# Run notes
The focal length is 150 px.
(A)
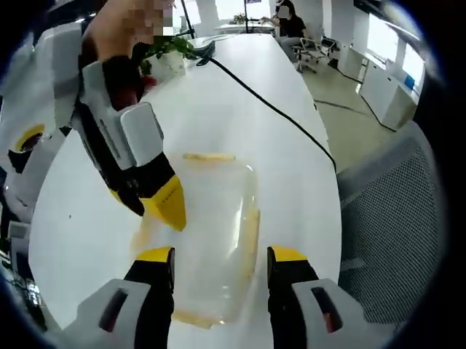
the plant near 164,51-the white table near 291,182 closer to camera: The white table
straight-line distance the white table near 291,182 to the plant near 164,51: 0.596m
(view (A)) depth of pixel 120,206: 0.245m
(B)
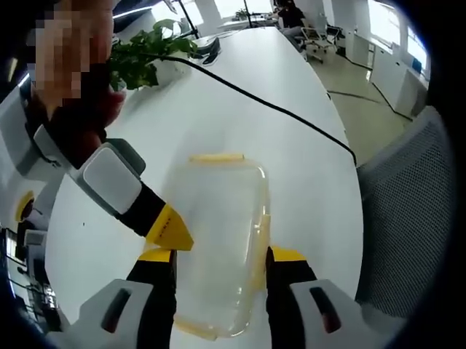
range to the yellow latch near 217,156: 0.263m
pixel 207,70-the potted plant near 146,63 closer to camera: The potted plant near 146,63
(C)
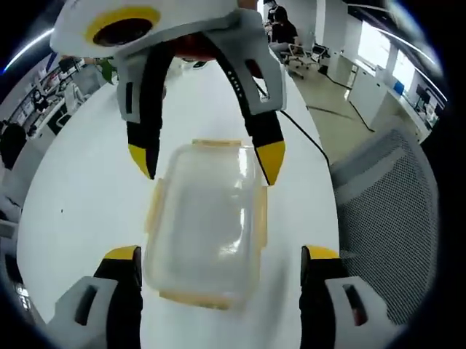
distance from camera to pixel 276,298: 0.148m
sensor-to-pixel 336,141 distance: 1.373m
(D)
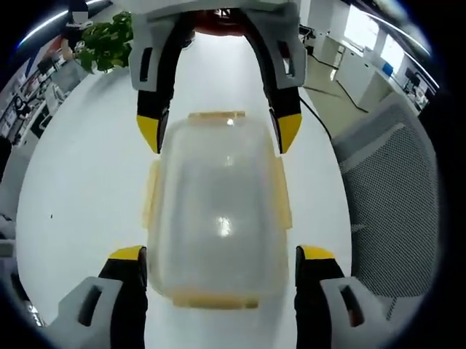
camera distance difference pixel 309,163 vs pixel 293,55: 0.147m
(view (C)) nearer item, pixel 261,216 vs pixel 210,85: Pixel 261,216
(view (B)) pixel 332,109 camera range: 0.254m
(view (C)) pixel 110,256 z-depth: 0.065m
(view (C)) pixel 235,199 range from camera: 0.231m
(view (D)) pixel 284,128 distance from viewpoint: 0.117m
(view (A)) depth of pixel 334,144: 1.206m
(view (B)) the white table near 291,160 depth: 0.224m
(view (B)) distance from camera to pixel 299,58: 0.405m
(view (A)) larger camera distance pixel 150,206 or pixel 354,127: Pixel 354,127
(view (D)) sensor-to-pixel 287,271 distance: 0.148m
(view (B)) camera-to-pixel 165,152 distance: 0.303m
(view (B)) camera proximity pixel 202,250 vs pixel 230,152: Pixel 202,250
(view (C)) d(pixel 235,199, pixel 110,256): 0.186m
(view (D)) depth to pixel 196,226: 0.169m
